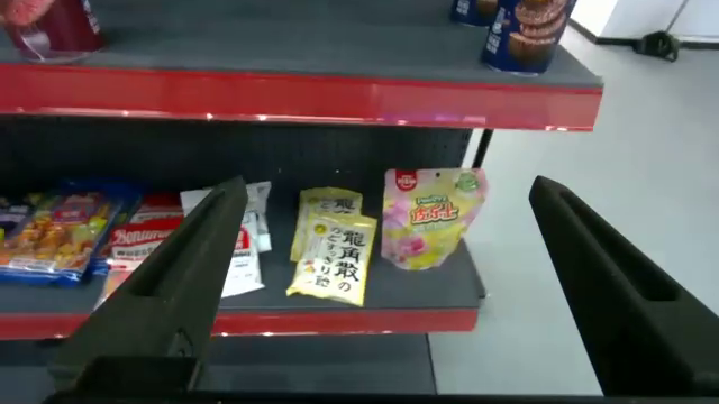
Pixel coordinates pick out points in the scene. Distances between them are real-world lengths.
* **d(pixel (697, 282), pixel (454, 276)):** 144.2 cm
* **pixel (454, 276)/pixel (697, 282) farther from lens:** pixel (697, 282)
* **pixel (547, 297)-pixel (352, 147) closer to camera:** pixel (352, 147)
